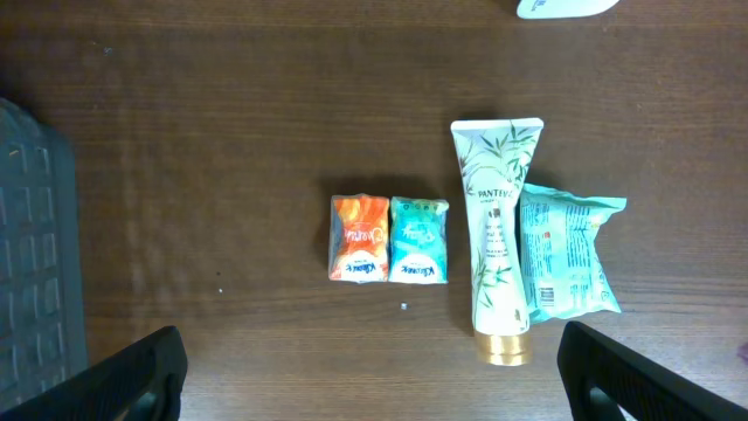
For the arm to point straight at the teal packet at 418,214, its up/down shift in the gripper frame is 2.9 inches down.
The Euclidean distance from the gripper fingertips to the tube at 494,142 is 10.4 inches.
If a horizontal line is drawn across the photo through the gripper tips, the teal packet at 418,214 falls above it.
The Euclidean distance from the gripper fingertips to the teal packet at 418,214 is 9.2 inches.
